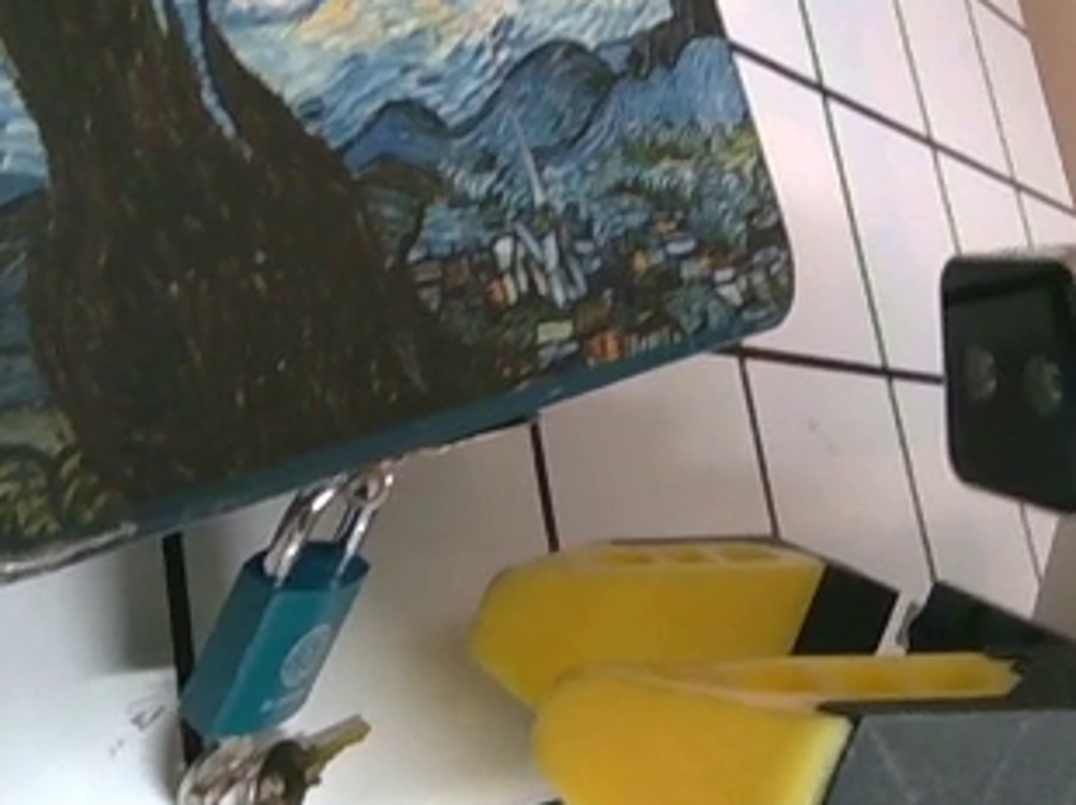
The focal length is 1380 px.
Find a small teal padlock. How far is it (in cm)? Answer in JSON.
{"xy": [296, 591], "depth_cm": 18.5}
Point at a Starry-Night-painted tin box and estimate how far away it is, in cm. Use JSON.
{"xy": [64, 36], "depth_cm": 12.7}
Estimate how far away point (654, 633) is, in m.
0.24
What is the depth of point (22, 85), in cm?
12.2
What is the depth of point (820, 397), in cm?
40.4
